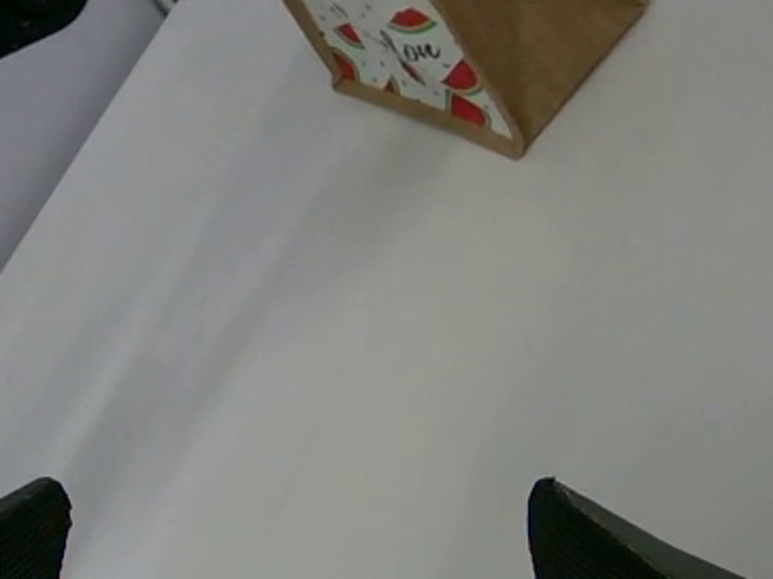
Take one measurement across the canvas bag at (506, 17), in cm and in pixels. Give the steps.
Physical size ≈ 24.9 cm
Edges: (294, 17), (637, 17)
Size in the image = 637 - 294 = 343 px
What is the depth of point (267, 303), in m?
0.610
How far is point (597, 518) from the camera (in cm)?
12.0
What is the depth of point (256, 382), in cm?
57.7
